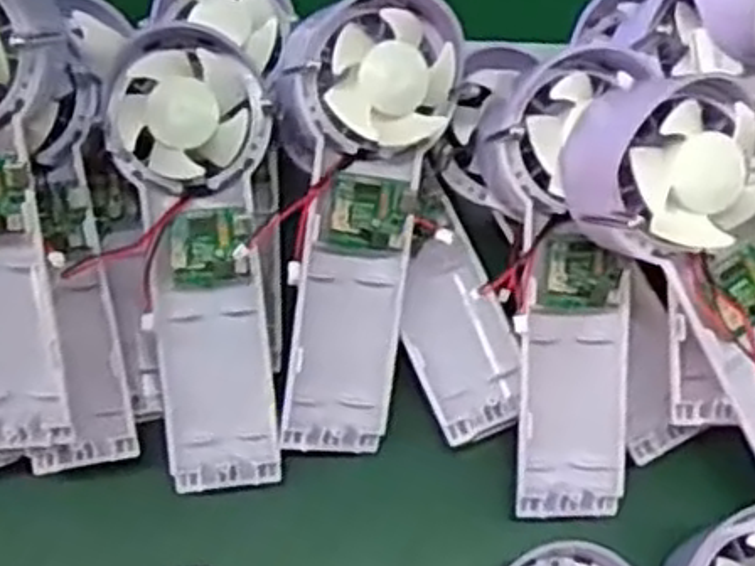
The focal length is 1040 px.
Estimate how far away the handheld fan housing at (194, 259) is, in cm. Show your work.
Edges: (183, 23), (200, 493)
Real size ≈ 18.3 cm
Apparent size = sqrt((200 - 183)^2 + (493 - 23)^2) = 470 px
Depth = focal length * real size / apparent size = 1040 * 18.3 / 470 = 40.5 cm
